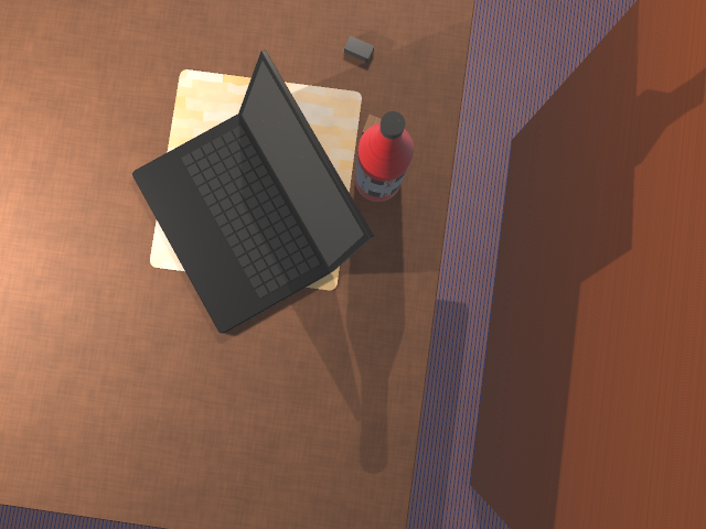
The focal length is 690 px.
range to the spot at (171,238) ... 111 cm
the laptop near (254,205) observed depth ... 112 cm
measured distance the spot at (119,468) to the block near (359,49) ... 78 cm
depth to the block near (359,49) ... 115 cm
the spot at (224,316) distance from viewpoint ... 110 cm
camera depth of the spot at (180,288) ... 112 cm
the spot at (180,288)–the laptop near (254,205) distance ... 18 cm
